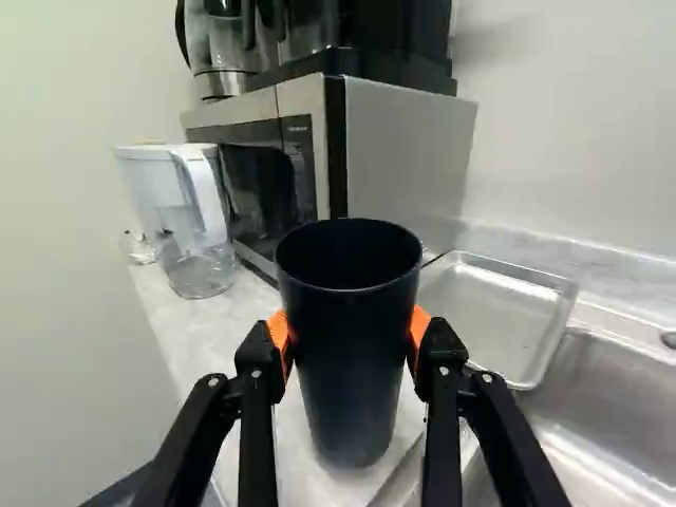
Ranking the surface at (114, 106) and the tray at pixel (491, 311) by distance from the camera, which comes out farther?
the surface at (114, 106)
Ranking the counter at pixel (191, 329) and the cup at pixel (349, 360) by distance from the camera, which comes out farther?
the counter
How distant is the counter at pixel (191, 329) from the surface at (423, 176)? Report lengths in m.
about 0.446 metres
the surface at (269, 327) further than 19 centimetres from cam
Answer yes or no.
no
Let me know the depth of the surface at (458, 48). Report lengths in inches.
about 20.0 inches
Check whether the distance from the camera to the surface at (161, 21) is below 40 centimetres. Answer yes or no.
no
